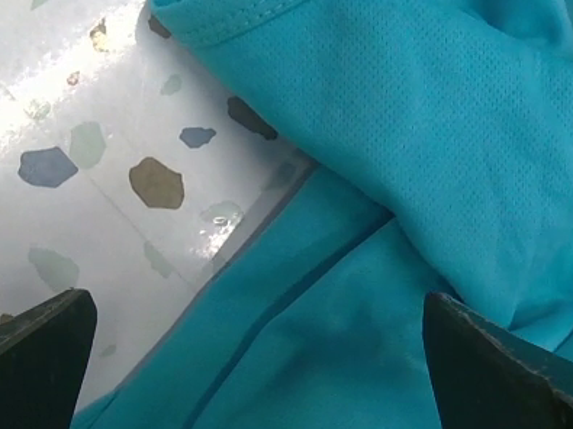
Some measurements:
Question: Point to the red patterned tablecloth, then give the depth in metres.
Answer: No red patterned tablecloth in view, so I can't say.

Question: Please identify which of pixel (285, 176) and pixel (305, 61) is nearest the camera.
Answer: Pixel (305, 61).

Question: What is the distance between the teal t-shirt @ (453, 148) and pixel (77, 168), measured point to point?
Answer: 0.110 metres.

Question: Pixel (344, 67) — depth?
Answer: 0.157 metres.

